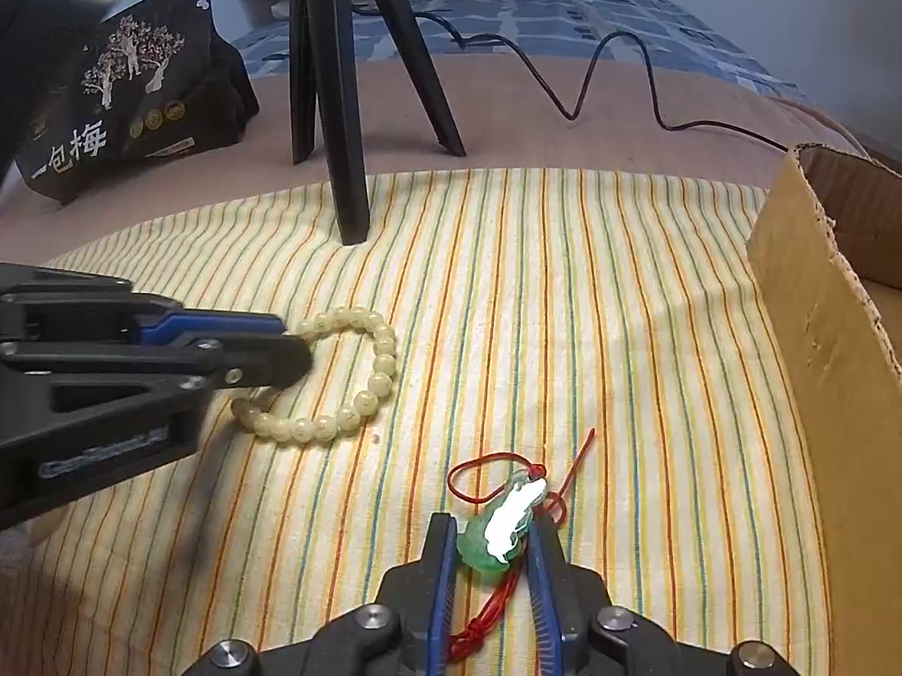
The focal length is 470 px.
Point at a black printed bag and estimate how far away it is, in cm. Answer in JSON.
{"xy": [159, 85], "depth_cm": 22.0}
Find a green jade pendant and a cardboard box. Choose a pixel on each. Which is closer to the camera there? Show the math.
Green jade pendant: pixel (491, 537), depth ≈ 11.8 cm
Cardboard box: pixel (857, 324), depth ≈ 9.2 cm
Comparison: 9.2 < 11.8
Answer: cardboard box
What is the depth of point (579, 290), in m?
0.170
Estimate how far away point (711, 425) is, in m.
0.138
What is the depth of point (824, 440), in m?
0.117
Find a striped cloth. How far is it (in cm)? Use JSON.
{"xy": [550, 306], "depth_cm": 16.6}
